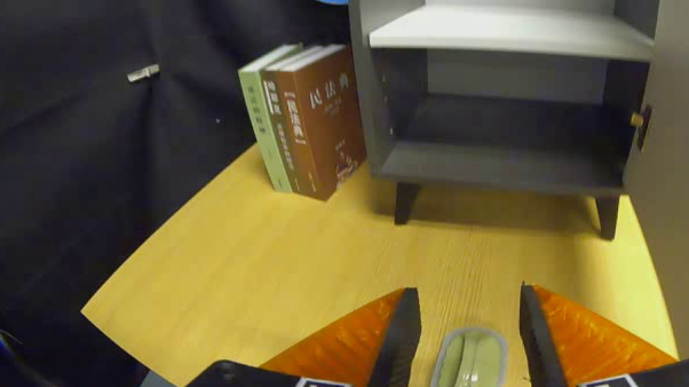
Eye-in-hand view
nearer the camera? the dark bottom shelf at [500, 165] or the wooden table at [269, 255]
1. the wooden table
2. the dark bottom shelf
2

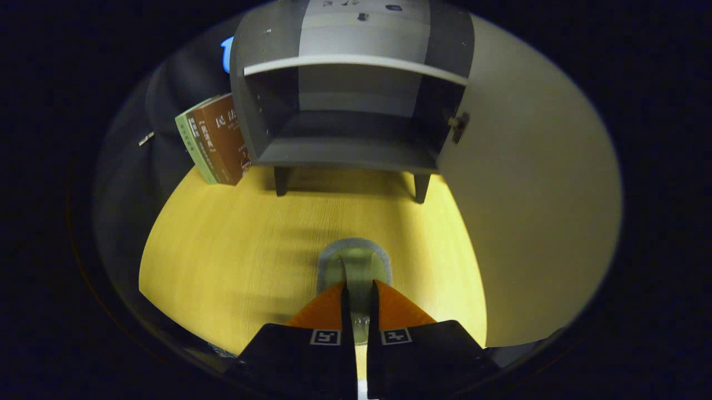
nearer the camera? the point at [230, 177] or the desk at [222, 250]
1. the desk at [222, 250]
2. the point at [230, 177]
1

